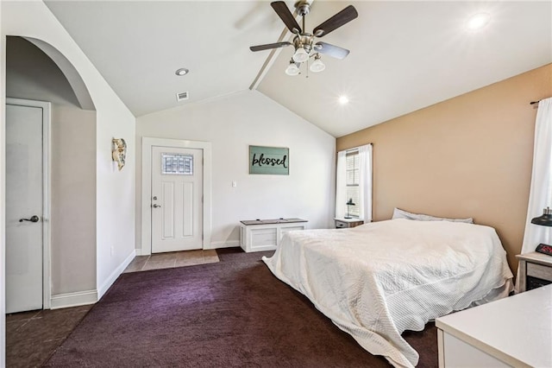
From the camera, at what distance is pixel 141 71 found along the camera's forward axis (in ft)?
8.87

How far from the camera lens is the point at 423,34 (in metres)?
2.42

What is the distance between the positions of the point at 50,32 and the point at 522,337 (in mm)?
2928

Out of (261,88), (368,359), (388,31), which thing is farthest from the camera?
(261,88)

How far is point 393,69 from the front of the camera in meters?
3.05

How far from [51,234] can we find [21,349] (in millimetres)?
964

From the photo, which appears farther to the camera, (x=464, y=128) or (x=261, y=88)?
(x=261, y=88)

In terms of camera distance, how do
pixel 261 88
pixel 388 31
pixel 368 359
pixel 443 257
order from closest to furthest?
1. pixel 368 359
2. pixel 443 257
3. pixel 388 31
4. pixel 261 88

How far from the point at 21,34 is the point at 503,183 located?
4.37m

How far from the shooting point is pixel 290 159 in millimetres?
5164

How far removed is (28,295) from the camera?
87.7 inches

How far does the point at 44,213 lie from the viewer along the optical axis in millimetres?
2248

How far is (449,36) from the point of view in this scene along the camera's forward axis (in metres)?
2.37

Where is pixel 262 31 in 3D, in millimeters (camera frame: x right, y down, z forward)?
(-151, -1722, 2672)

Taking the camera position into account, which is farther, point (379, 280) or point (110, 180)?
point (110, 180)

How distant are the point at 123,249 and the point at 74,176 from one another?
147 cm

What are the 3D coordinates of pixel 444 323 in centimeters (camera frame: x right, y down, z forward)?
(54, 44, 75)

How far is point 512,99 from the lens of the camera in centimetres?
261

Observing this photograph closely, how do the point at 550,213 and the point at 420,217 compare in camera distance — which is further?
the point at 420,217

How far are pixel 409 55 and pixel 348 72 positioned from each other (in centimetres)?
81

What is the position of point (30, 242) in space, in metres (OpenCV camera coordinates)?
(-2.31, 0.55, 2.23)

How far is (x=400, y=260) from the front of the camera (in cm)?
197

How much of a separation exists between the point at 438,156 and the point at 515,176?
0.87 m
